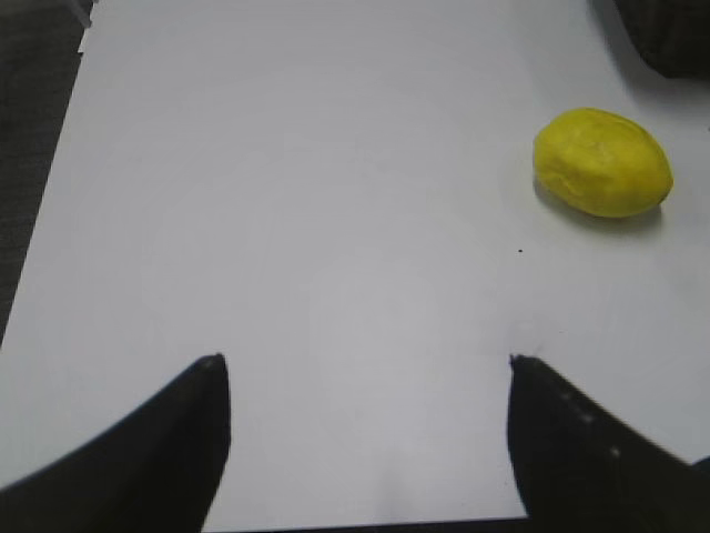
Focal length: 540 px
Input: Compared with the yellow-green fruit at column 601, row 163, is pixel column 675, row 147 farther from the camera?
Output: Yep.
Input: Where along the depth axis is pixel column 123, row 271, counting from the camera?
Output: About 39.2 cm from the camera.
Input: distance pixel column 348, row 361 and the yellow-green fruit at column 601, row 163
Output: I get 19.7 cm.
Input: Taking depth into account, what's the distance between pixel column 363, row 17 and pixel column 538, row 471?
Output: Around 45.9 cm.
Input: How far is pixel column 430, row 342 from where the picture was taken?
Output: 34.3 cm or so.
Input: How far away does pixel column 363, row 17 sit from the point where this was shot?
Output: 48.7 cm.
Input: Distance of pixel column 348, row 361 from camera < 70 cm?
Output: Yep.
